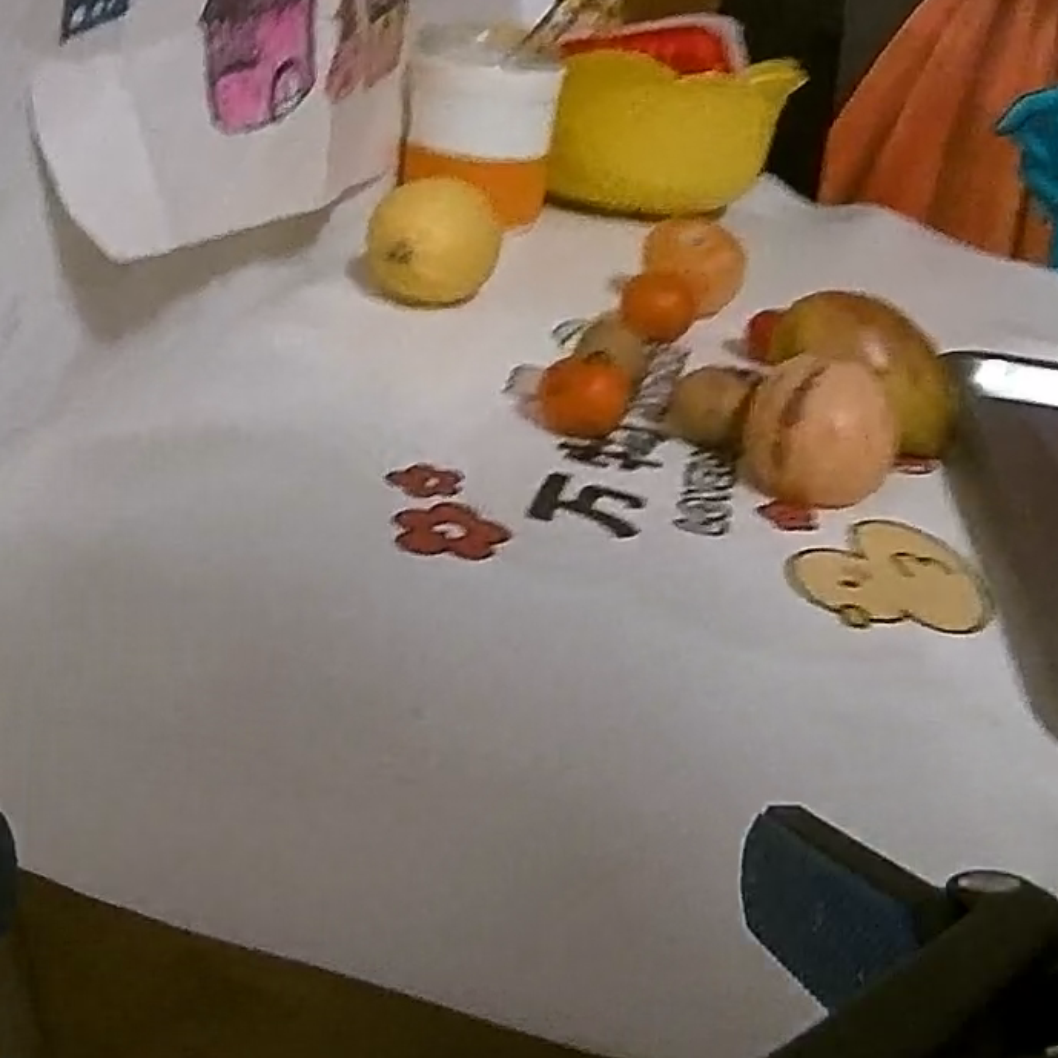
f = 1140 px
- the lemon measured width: 56 mm
